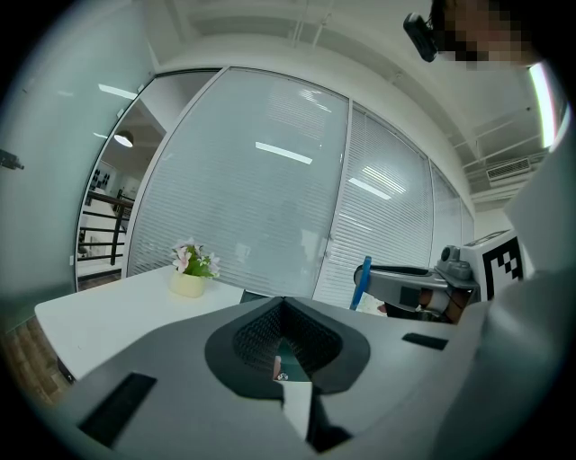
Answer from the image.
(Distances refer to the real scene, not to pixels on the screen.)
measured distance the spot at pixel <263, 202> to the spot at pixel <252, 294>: 17.7 inches
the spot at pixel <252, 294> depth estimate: 17.5 inches
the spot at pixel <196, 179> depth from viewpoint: 25.4 inches
